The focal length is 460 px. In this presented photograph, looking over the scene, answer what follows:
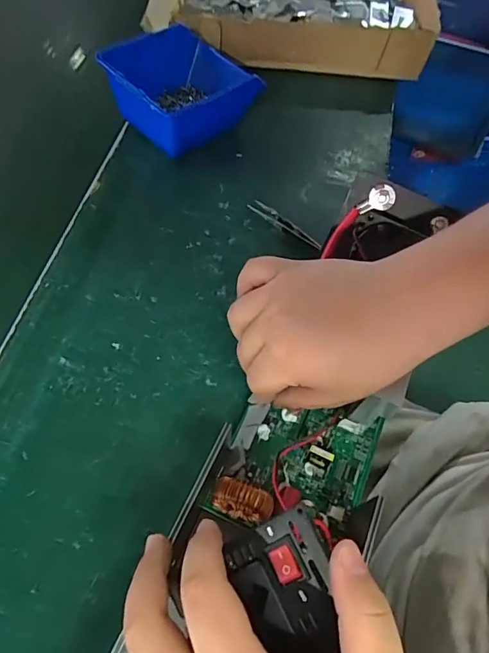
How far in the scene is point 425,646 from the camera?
26.5 centimetres

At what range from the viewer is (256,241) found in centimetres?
43.2

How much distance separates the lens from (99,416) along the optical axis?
0.336 meters

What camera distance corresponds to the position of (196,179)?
18.21 inches

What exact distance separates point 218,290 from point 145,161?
17.2cm

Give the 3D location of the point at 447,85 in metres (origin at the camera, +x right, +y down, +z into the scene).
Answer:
(0.451, -0.535, 1.019)

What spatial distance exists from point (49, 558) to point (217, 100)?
0.403 m

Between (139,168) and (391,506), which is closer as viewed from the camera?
(391,506)

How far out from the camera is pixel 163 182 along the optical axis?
0.456 metres

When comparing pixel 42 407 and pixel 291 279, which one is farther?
pixel 42 407

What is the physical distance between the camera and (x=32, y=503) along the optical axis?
302mm

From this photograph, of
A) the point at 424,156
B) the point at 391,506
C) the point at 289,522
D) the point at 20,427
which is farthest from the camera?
the point at 424,156

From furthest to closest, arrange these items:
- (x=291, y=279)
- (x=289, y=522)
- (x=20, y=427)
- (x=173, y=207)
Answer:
(x=173, y=207) → (x=20, y=427) → (x=291, y=279) → (x=289, y=522)

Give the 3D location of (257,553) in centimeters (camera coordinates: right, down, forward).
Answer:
(0.6, 10.6, 21.4)

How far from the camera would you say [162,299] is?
391 millimetres

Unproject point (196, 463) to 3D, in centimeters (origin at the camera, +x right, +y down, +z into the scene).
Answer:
(-3.4, 9.6, 32.1)

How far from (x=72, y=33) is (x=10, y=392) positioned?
1023 millimetres

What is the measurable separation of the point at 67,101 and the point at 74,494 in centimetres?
121.3

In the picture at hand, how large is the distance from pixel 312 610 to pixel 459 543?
5.29 inches

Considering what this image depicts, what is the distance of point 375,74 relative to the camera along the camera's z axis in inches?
22.61

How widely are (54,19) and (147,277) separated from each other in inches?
36.98

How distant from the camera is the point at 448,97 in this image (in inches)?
41.16

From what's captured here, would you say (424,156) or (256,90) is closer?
(256,90)
